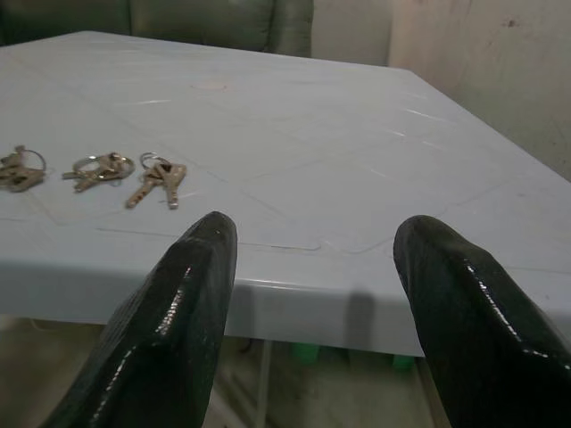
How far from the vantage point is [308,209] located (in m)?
0.24

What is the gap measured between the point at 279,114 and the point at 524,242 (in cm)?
29.1

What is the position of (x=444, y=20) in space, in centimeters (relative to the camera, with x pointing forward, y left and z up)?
(106.6, -47.9, 56.5)

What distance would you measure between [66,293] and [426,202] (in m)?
0.24

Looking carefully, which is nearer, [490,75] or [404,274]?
[404,274]

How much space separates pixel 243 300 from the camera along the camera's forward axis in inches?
6.94

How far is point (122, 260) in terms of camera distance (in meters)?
0.18

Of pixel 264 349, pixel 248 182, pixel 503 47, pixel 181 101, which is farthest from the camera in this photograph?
pixel 264 349

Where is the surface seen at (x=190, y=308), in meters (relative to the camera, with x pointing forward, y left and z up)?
(0.062, 0.016, -0.017)

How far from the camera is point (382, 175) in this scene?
305 millimetres

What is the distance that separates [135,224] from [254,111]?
0.26m

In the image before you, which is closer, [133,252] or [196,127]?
[133,252]

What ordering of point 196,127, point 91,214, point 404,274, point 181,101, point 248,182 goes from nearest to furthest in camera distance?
point 404,274, point 91,214, point 248,182, point 196,127, point 181,101

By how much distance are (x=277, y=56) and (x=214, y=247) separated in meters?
0.84

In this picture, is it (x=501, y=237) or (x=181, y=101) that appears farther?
(x=181, y=101)

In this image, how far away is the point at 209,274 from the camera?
71 mm

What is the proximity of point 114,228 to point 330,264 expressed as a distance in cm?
12.6

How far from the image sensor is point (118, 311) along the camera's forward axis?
2.61 inches

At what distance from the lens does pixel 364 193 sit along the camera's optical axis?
0.27 m

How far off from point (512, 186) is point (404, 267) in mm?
265

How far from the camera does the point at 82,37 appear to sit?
884mm

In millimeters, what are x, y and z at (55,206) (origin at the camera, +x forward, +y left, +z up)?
(224, 143, 2)

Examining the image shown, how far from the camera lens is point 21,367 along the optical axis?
0.90 m
